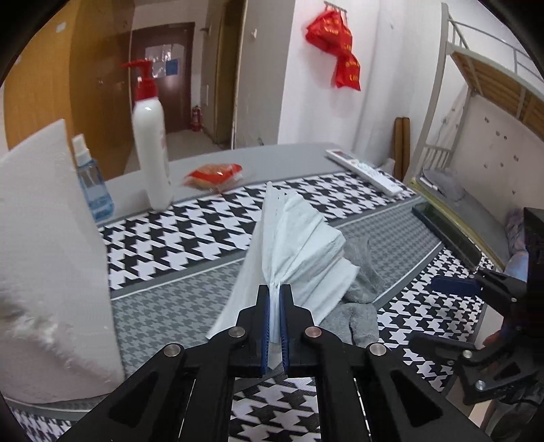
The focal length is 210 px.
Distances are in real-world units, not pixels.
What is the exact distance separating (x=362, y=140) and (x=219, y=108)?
1.75 metres

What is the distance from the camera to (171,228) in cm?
23.0

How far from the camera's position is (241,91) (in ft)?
4.92

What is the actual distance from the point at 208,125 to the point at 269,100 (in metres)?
1.88

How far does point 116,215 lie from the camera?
0.773 feet

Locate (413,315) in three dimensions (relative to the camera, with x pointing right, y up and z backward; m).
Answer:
(0.143, -0.081, -0.169)

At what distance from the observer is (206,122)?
271.2cm

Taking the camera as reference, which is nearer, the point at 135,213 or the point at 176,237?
the point at 176,237

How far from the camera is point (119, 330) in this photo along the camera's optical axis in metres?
0.13

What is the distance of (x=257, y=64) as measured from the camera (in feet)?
3.82

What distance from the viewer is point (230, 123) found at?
7.777 feet

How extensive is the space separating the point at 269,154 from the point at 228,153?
3.33 inches

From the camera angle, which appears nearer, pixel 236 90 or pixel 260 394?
pixel 260 394

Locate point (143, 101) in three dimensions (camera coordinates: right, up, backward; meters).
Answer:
(-0.146, 0.152, -0.165)

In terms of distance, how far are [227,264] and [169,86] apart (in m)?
3.69

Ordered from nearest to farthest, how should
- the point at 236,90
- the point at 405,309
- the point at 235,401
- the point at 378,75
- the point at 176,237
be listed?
the point at 235,401
the point at 405,309
the point at 176,237
the point at 378,75
the point at 236,90

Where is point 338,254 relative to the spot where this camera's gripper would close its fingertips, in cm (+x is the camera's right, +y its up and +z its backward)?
(5.2, 2.0, -2.9)

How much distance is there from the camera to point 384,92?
132.3 centimetres

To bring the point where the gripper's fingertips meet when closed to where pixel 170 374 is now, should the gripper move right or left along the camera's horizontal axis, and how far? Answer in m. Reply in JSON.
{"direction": "left", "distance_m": 0.033}

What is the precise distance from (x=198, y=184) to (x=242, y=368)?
277 mm

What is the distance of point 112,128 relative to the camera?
4.601 ft

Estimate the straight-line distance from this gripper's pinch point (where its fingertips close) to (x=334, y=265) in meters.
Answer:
0.06

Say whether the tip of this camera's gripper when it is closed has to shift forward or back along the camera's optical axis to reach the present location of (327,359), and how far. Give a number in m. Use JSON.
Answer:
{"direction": "back", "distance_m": 0.070}

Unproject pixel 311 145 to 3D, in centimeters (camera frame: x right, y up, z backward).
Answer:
(9.8, 23.9, -50.4)

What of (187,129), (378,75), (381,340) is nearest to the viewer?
(381,340)

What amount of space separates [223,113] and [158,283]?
267.5 cm

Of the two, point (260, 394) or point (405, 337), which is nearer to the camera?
point (260, 394)
